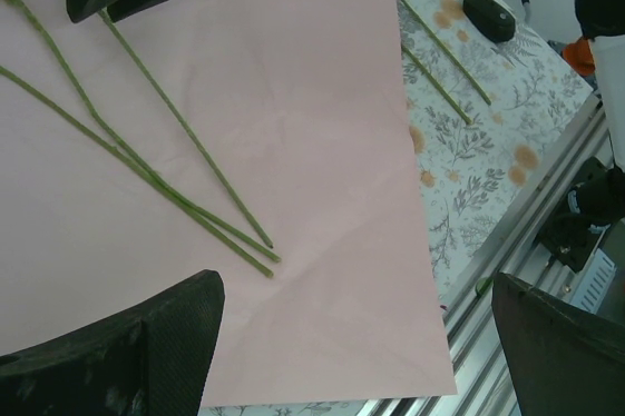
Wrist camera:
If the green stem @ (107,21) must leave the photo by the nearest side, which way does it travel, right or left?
left

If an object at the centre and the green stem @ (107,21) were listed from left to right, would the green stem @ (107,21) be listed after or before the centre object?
before

